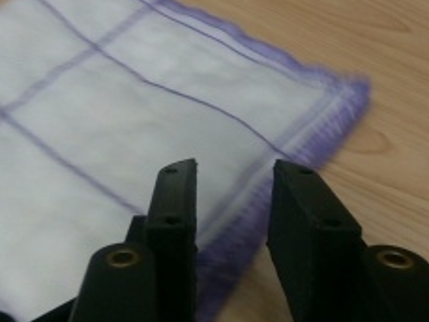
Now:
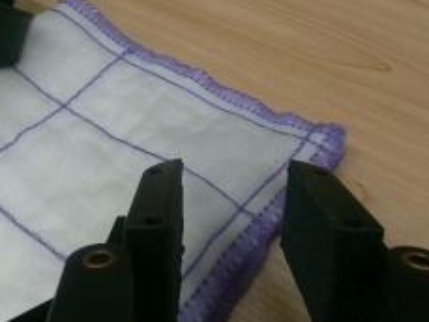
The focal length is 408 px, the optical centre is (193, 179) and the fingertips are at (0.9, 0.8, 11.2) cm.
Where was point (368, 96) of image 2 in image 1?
[388, 54]
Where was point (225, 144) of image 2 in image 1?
[258, 91]
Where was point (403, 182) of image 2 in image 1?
[421, 133]
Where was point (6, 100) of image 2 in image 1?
[41, 39]
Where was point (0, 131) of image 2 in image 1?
[35, 69]
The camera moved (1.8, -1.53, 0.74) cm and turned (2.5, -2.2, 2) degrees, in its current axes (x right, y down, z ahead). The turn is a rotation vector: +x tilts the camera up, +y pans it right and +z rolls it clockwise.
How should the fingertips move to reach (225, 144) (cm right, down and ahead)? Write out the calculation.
Match in image 1: (258, 91)
Lens distortion: small
Corrected for the turn = (258, 91) rotated by (-2.5, 2.2, -2) degrees = (271, 106)
Parallax in x = 271 - 225 = 46 px
Pixels from centre = 271 - 193 = 78 px
Depth = (focal length × move right - pixels from centre × move ahead) / parallax = (408 × 1.8 - 78 × 0.74) / 46 = (734.4 - 57.72) / 46 = 676.68 / 46 = 14.7 cm
Right of the camera = (x - centre x) × depth / focal length = (225 - 193) × 14.7 / 408 = 1.2 cm
Down from the camera = (y - centre y) × depth / focal length = (144 - 179) × 14.7 / 408 = -1.3 cm
Offset = (right, down, depth) - fingertips = (1.2, -1.3, 14.7) - (0.9, 0.8, 11.2) = (0.3, -2.1, 3.5) cm
Between the fingers? no
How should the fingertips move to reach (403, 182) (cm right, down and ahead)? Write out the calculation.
Match in image 1: (421, 133)
Lens distortion: small
Corrected for the turn = (421, 133) rotated by (-2.5, 2.2, -2) degrees = (439, 142)
Parallax in y = 142 - 182 = -40 px
Pixels from centre = 142 - 179 = -37 px
Depth = (focal length × move down - pixels from centre × move ahead) / parallax = (408 × (-1.53) - (-37) × 0.74) / (-40) = (-624.24 - (-27.38)) / (-40) = -596.86 / (-40) = 14.9 cm
Right of the camera = (x - centre x) × depth / focal length = (403 - 193) × 14.9 / 408 = 7.7 cm
Down from the camera = (y - centre y) × depth / focal length = (182 - 179) × 14.9 / 408 = 0.1 cm
Offset = (right, down, depth) - fingertips = (7.7, 0.1, 14.9) - (0.9, 0.8, 11.2) = (6.8, -0.7, 3.7) cm
Between the fingers? no
